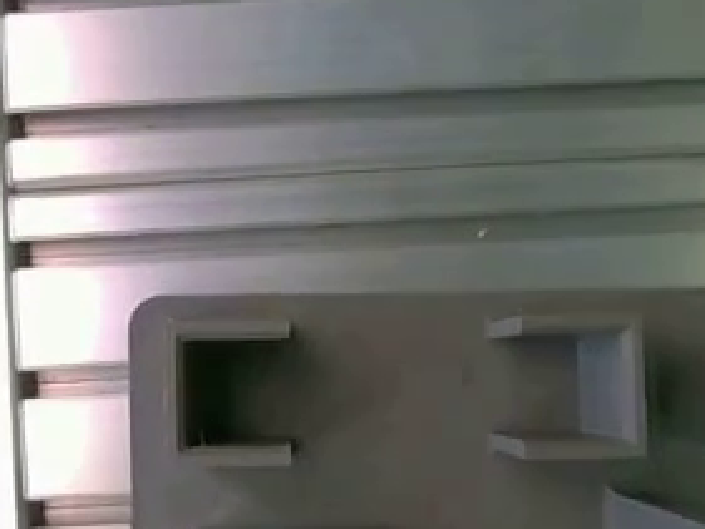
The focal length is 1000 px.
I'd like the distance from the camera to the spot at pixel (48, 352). Roughly 29.8 centimeters.
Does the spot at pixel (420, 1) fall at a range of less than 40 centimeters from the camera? Yes
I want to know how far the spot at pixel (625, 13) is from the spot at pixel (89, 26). Approximately 16.8 centimeters.
